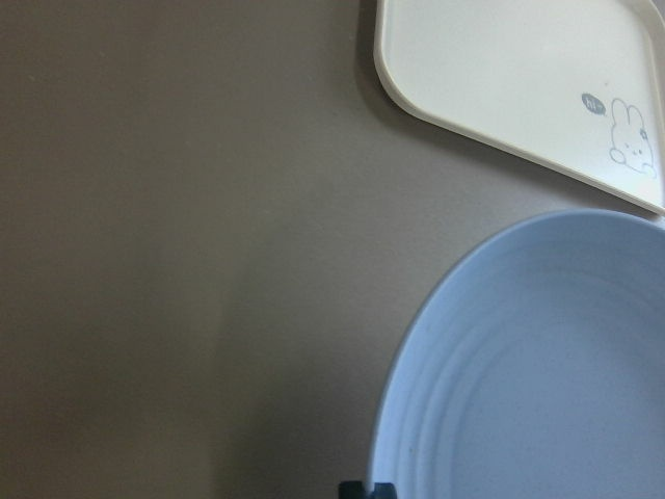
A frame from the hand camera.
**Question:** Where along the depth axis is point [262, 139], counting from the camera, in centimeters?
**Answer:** About 22.8 centimeters

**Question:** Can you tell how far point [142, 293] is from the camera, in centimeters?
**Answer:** About 18.8 centimeters

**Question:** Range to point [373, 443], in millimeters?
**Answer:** About 148 millimeters

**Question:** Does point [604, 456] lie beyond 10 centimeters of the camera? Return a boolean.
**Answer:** True

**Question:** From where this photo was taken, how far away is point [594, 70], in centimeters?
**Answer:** About 38.2 centimeters

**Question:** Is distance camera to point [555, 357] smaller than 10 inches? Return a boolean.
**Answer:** True

